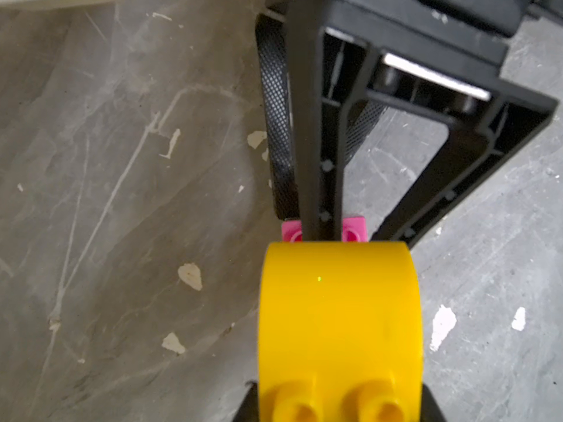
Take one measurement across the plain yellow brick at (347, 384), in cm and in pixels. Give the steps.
Actual size ≈ 3.1 cm
Opposite edges: (258, 384), (422, 384)
Size in the image = 422 − 258 = 164 px
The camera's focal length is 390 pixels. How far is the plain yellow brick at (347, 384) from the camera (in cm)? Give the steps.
Depth = focal length × actual size ÷ size in the image = 390 × 3.1 ÷ 164 = 7.4 cm
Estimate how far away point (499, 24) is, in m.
0.10
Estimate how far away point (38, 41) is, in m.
0.18
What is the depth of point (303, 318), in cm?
7.4
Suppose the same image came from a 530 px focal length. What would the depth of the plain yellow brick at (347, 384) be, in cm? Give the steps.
Depth = focal length × actual size ÷ size in the image = 530 × 3.1 ÷ 164 = 10.0 cm
